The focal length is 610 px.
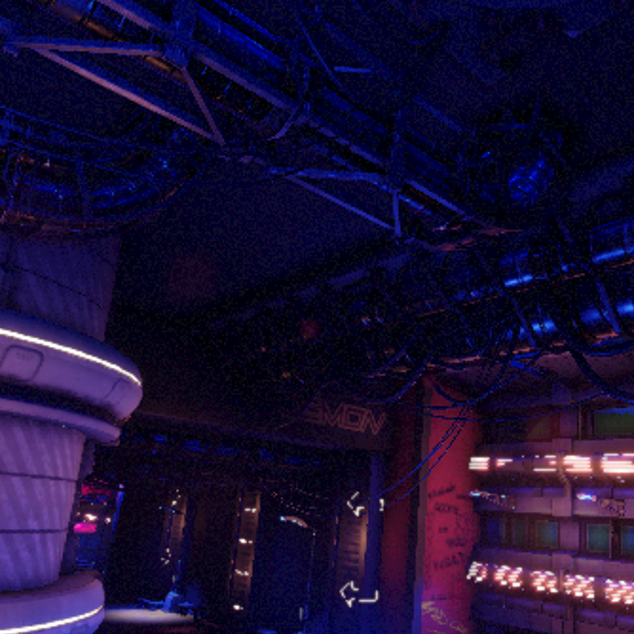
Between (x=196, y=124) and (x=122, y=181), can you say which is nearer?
(x=196, y=124)

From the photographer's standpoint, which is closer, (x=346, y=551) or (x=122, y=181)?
(x=122, y=181)

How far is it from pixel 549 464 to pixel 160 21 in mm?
23666

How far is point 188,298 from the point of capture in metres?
19.9

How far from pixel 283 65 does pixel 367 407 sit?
22.1 meters

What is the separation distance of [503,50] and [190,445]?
72.2 feet

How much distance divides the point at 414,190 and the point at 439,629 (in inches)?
909

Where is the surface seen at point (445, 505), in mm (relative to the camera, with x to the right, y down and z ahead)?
(5793, 8469, 26094)

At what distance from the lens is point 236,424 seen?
21464mm

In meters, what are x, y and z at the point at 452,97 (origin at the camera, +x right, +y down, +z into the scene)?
(2.13, -3.32, 9.39)

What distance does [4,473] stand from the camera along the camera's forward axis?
11.2 metres

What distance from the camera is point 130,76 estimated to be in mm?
9976

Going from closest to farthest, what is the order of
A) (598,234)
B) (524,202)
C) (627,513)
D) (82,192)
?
(524,202) < (82,192) < (598,234) < (627,513)

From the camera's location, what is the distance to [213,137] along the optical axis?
6.48m

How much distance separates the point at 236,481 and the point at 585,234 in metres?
20.8

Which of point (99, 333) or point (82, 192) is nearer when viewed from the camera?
point (82, 192)

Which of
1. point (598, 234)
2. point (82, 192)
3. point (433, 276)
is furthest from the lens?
point (433, 276)

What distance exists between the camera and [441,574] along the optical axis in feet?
82.6

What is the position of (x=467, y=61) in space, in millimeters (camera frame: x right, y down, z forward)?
(1753, -2880, 6985)

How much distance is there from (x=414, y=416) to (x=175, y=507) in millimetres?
21436

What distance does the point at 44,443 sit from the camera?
1196cm

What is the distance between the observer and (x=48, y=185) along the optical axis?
30.6 ft

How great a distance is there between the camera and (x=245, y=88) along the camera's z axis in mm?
5682
